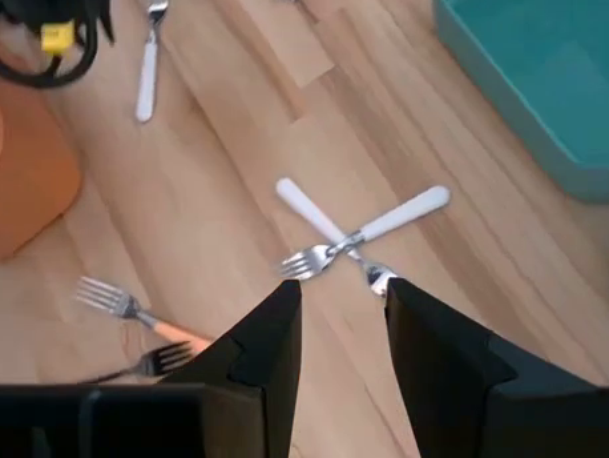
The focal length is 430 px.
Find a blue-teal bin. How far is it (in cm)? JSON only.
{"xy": [596, 56], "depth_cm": 37.4}
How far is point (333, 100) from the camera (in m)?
0.417
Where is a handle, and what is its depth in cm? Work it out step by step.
Position in the image: (434, 199)
Opposite edges: (364, 234), (448, 191)
Span in the image = √((448 − 364)² + (234 − 191)²) = 94 px
True span ≈ 8.2 cm
Distance from the camera = focal length × true span / span in the image = 430 × 8.2 / 94 = 37.5 cm
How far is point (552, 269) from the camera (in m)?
0.354
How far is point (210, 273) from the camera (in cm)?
40.9
